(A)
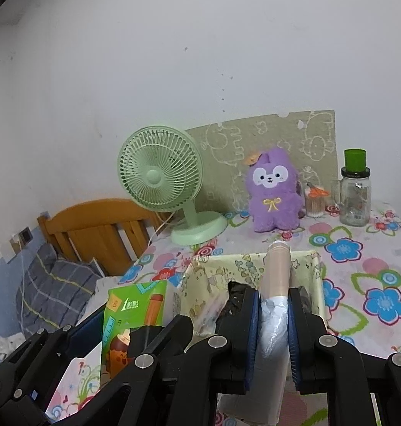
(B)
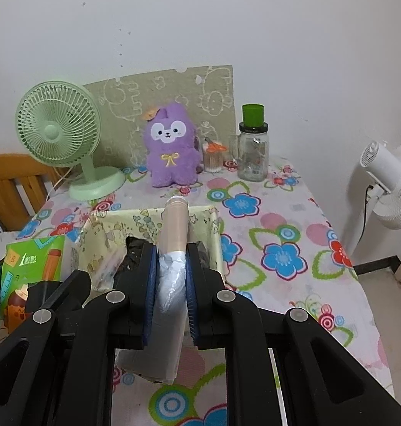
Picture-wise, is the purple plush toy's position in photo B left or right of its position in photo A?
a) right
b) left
b)
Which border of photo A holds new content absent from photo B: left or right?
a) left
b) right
a)
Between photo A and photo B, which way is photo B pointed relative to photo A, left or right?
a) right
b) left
a)
